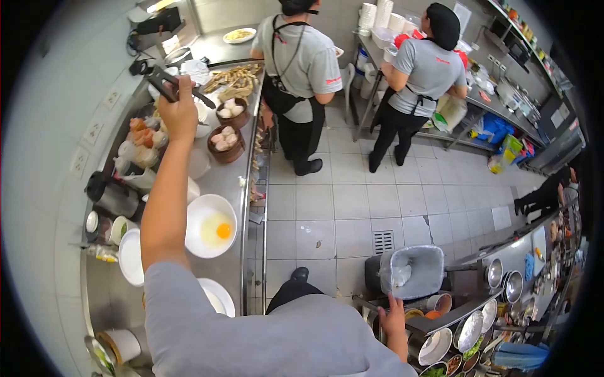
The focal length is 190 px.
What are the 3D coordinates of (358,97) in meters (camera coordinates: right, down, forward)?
(0.596, -0.925, 1.691)

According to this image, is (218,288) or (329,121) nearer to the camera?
(218,288)

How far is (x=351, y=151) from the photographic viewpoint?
174.9cm

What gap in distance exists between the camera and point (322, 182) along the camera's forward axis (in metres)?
1.634

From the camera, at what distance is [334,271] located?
139.1 centimetres

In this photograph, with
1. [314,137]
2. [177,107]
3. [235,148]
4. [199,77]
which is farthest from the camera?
[314,137]

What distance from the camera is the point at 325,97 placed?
2.491ft

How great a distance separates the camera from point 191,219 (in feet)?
1.730

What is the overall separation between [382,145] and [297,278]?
3.905 ft

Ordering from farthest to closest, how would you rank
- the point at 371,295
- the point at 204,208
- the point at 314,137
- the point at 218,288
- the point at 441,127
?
1. the point at 441,127
2. the point at 371,295
3. the point at 314,137
4. the point at 204,208
5. the point at 218,288

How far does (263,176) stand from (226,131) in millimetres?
689

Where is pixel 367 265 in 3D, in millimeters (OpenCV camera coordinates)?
(548, 586, 1387)

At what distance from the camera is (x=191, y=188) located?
60.3 cm

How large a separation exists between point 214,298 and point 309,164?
1247 mm

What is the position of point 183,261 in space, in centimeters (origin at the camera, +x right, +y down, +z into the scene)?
(-23.6, 14.4, 32.9)

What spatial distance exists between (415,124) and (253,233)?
56.01 inches

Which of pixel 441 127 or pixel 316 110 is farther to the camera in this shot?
pixel 441 127

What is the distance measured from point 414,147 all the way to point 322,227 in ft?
4.412

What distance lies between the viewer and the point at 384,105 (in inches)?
40.55

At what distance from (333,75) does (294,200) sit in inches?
42.20

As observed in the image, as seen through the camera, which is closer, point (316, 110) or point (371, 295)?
point (316, 110)

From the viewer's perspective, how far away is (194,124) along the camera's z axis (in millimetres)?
300

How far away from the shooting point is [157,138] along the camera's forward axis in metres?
0.512
